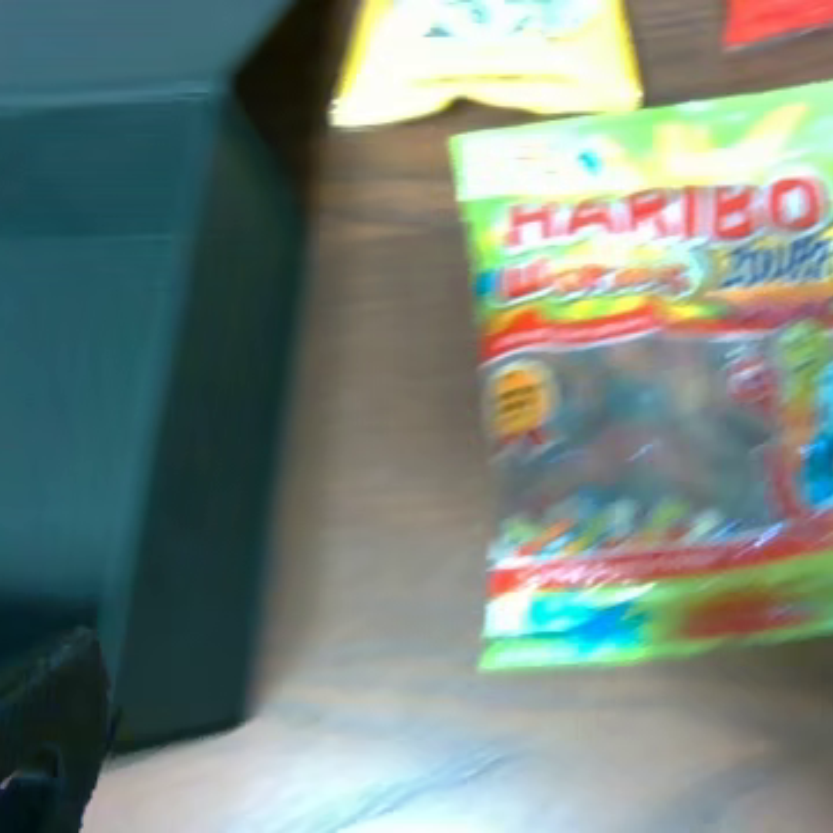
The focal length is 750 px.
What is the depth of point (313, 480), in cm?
26.2
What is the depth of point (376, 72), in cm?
28.3
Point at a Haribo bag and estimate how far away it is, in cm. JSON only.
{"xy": [727, 512], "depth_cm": 22.0}
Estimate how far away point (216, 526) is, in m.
0.221
